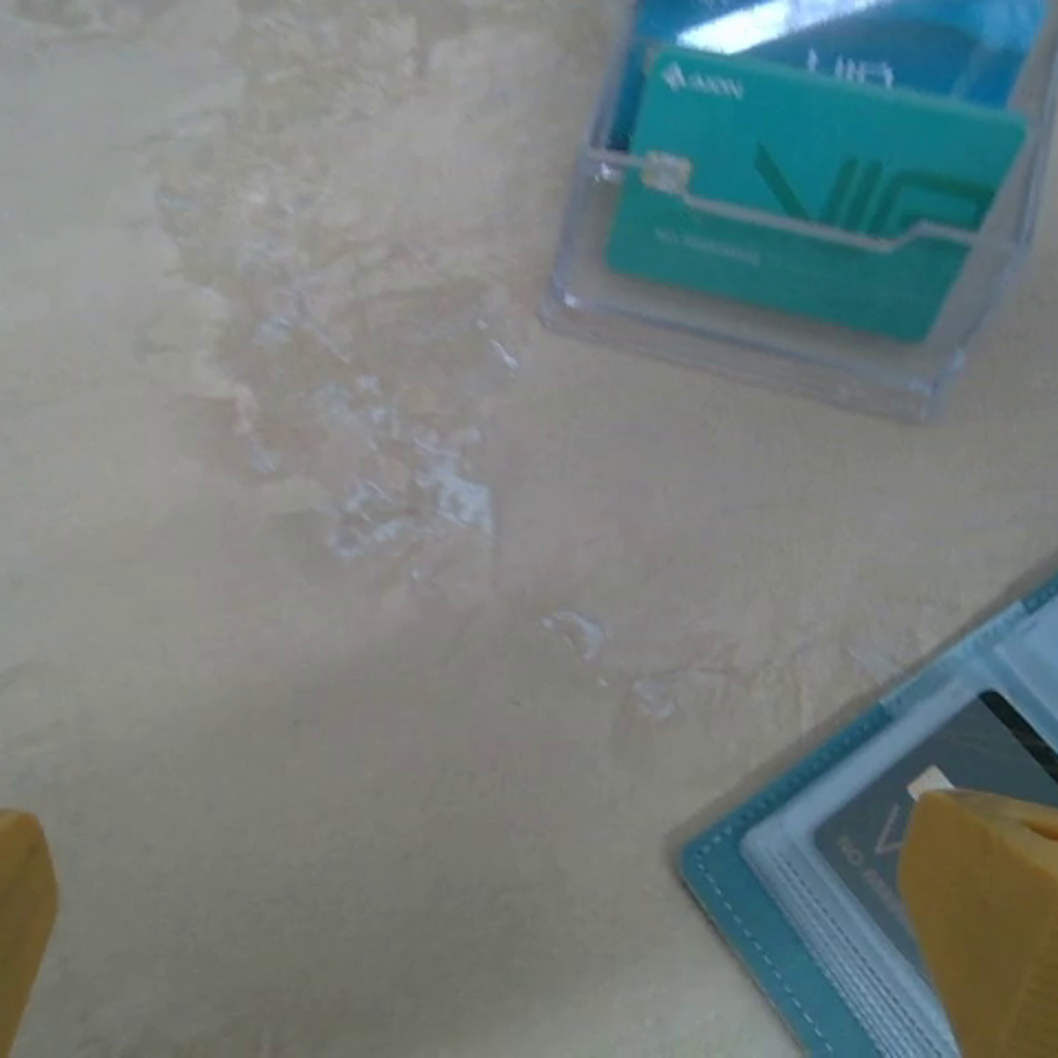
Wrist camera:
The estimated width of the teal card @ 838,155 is 5.4 cm.
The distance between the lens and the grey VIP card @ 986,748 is 18.0 cm.
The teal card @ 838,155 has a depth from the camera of 20.1 cm.
